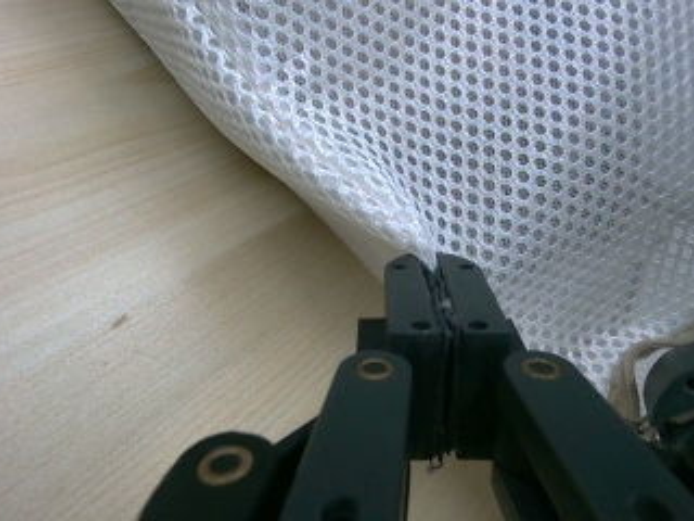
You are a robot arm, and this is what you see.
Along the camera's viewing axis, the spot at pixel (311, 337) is 155 millimeters out.
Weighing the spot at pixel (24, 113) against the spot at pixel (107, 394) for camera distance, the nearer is the spot at pixel (107, 394).
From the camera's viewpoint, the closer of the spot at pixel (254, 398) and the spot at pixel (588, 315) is the spot at pixel (254, 398).
